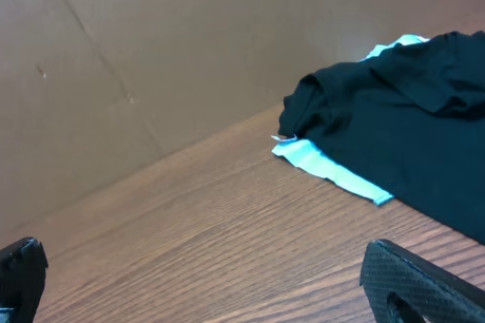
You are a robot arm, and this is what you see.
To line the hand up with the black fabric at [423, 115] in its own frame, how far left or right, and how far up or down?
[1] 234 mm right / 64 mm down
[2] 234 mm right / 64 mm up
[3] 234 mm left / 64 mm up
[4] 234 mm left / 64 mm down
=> 1
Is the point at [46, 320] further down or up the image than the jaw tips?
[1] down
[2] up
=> 1
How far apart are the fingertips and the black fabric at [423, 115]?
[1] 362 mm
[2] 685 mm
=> 1
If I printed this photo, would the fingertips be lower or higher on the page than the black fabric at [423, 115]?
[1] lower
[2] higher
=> 1
